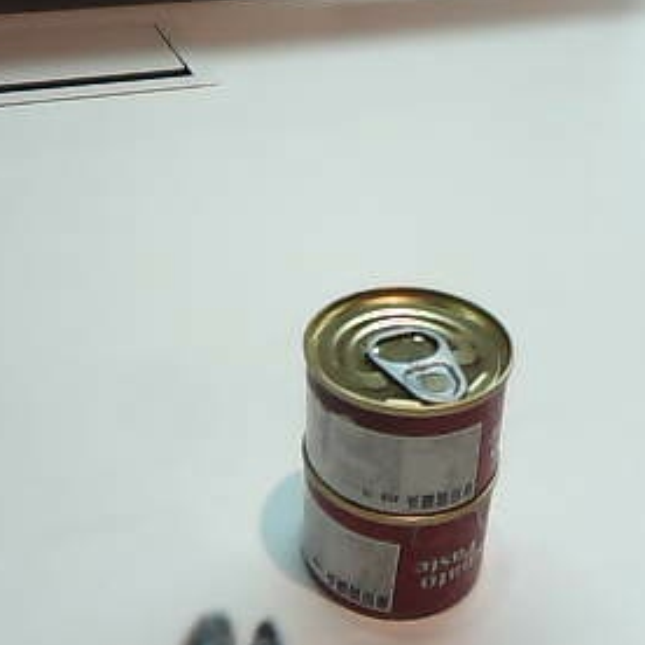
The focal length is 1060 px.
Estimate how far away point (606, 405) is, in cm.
37.2
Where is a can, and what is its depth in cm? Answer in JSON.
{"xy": [407, 363], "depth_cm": 26.6}
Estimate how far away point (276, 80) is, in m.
0.623
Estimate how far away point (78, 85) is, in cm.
60.2
